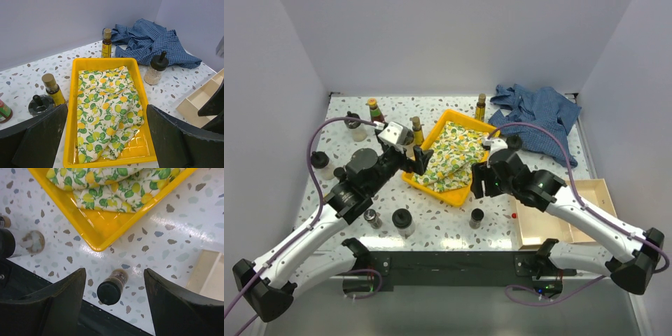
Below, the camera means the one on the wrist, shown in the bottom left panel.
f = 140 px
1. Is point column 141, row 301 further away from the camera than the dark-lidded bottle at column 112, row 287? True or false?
true
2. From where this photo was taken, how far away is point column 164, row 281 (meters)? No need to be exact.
Roughly 0.10 m from the viewpoint.
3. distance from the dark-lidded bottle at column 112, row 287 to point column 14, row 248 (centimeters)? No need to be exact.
About 22 cm apart.
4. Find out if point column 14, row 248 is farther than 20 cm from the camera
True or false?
true
